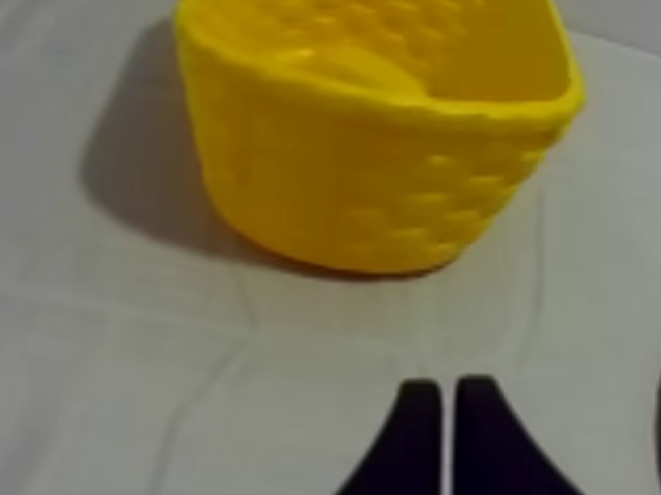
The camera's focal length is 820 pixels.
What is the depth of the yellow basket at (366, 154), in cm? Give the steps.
Physical size: about 17.1 cm
Opposite edges: (174, 21), (542, 153)
Size in pixels = sqrt((542 - 174)^2 + (153 - 21)^2) = 391 px
Depth = focal length * physical size / size in pixels = 820 * 17.1 / 391 = 35.9 cm
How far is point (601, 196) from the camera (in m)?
0.531
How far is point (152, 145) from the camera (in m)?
0.435
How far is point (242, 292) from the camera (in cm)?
37.6
